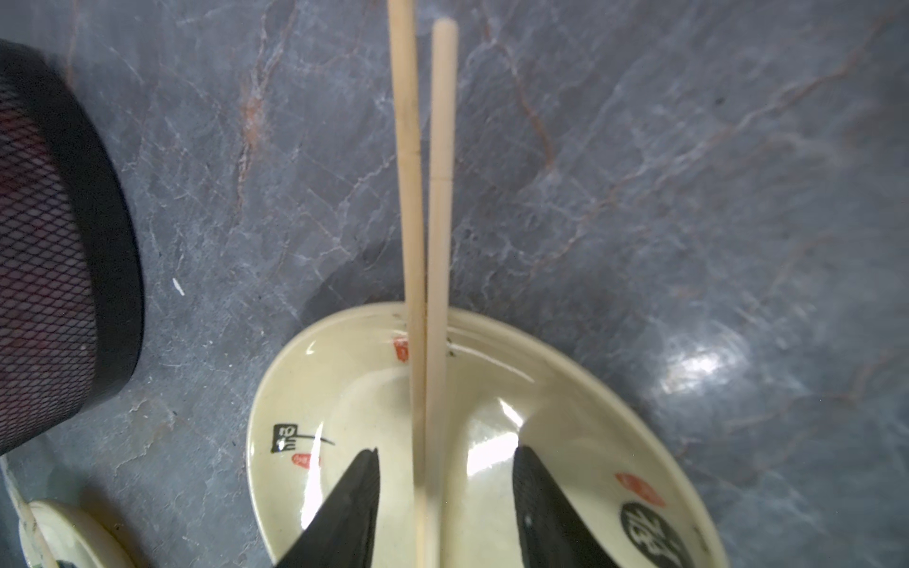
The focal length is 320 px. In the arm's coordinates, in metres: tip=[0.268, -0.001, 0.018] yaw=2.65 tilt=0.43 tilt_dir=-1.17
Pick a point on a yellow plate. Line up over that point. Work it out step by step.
Yellow plate: pixel (333, 397)
Where the gripper would land: (454, 448)
Gap right in the picture ≈ -0.043 m
Gap up in the picture ≈ 0.010 m
Picture right, in the arm's axes = (cos(yaw), sin(yaw)) = (cos(2.65), sin(2.65)) = (-0.882, 0.472)
Picture up, in the arm's axes = (-sin(yaw), cos(yaw)) = (-0.472, -0.882)
Move = gap right × picture right + gap up × picture up = -0.043 × (-0.882, 0.472) + 0.010 × (-0.472, -0.882) = (0.033, -0.029) m
Target = tip + move = (0.268, -0.001) + (0.033, -0.029) = (0.301, -0.030) m
Length of the move = √(0.033² + (-0.029)²) = 0.044 m
Already lined up (within 0.02 m)? 0.044 ≥ 0.02, so no
